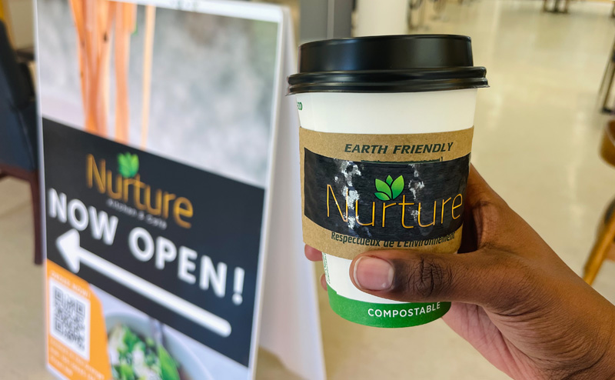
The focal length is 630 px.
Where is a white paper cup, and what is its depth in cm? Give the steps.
Position in the image: (379, 124)
Edge pixels: (370, 325), (381, 38)
Size in the image = √((381 − 370)² + (325 − 38)²) = 287 px
Physical size ≈ 13.1 cm
Depth = focal length × physical size / size in the image = 630 × 13.1 / 287 = 28.8 cm
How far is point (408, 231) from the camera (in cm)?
29.1
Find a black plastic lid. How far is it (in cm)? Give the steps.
Position in the image: (387, 65)
Edge pixels: (288, 78), (482, 67)
Size in the image = √((482 − 288)² + (78 − 67)²) = 194 px
Physical size ≈ 8.6 cm
Depth = focal length × physical size / size in the image = 630 × 8.6 / 194 = 27.9 cm
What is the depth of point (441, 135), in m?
0.284
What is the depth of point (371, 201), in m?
0.287
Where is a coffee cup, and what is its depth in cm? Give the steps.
Position in the image: (385, 157)
Edge pixels: (369, 325), (394, 37)
Size in the image = √((394 − 369)² + (325 − 37)²) = 289 px
Physical size ≈ 13.2 cm
Depth = focal length × physical size / size in the image = 630 × 13.2 / 289 = 28.8 cm
